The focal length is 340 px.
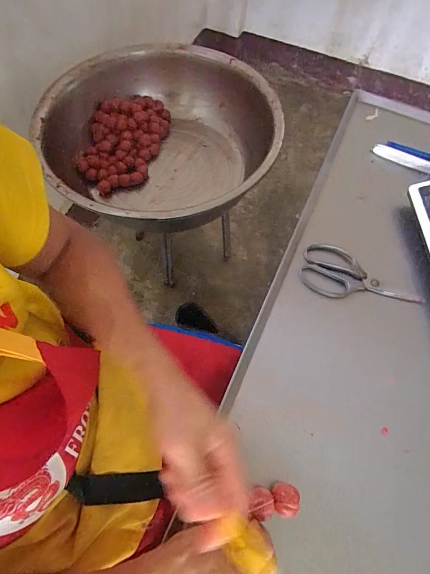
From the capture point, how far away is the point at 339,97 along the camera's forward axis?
1.737m

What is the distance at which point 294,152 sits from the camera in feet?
5.277

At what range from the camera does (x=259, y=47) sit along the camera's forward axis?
5.697 feet

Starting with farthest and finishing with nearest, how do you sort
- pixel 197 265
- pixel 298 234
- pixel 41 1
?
pixel 197 265, pixel 41 1, pixel 298 234

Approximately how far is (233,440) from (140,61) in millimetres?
1068

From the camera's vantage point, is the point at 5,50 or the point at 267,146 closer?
the point at 5,50

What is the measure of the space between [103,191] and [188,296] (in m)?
0.568

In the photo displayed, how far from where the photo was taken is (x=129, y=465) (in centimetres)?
42.4

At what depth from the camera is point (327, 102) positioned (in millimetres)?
1728

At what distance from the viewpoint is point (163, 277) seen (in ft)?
4.704

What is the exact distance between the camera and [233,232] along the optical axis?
1488 millimetres

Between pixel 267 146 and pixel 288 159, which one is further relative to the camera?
pixel 288 159

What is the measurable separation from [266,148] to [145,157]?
372 mm

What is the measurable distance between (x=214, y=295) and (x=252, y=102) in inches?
28.49

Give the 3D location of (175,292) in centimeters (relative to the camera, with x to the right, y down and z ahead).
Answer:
(-16.4, 2.2, 142.1)

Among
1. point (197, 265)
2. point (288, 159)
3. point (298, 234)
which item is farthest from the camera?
point (288, 159)

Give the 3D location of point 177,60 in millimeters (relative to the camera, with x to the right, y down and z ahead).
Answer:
(-107, -655, 988)

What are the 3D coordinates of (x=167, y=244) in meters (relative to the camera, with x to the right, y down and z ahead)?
(-0.197, -0.178, 1.425)

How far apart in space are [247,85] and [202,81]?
0.145 metres

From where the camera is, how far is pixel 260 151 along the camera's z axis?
1.067m

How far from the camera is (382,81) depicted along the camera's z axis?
1.701 meters

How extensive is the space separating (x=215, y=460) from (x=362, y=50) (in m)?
1.950

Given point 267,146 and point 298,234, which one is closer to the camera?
point 298,234
